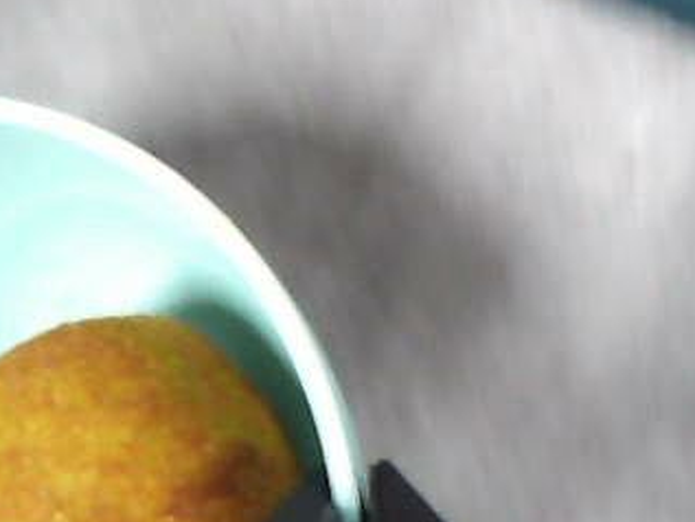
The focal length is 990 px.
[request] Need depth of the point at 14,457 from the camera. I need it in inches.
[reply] 4.9in from the camera.
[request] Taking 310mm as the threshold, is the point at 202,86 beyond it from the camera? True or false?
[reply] False.
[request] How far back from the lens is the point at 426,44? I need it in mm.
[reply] Approximately 177mm.
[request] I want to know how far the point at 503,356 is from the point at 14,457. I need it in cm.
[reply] About 8.1cm.
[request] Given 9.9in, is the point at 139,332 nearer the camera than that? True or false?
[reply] True.
